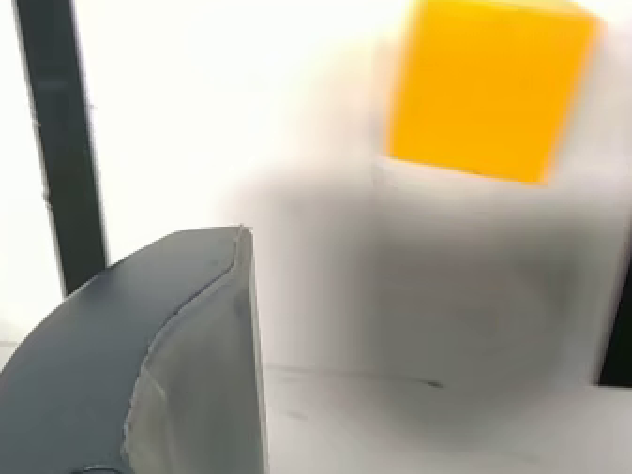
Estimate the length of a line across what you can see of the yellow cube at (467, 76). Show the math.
Actual size ≈ 4.1 cm
Edge pixels: (401, 63), (573, 98)
Size in the image = sqrt((573 - 401)^2 + (98 - 63)^2) = 176 px
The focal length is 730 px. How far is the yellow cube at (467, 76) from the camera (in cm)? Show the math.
Distance from the camera = focal length * actual size / size in the image = 730 * 4.1 / 176 = 17.0 cm
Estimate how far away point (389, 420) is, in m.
0.28
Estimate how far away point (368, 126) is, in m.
0.22
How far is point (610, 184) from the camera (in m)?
0.22
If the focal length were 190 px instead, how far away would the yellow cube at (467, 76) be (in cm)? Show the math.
Distance from the camera = focal length * actual size / size in the image = 190 * 4.1 / 176 = 4.4 cm
